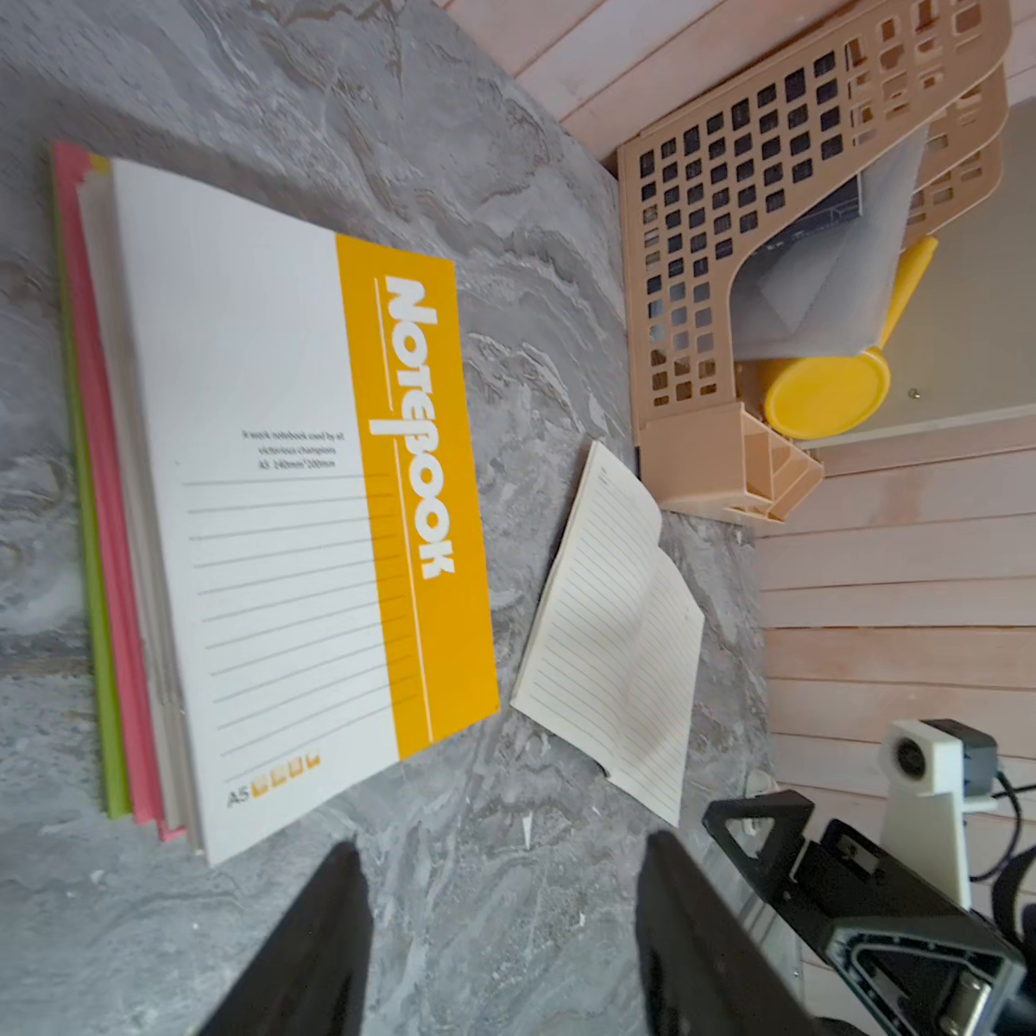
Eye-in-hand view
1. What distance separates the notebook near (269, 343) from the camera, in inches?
Approximately 8.0 in.
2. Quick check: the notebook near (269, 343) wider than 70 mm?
yes
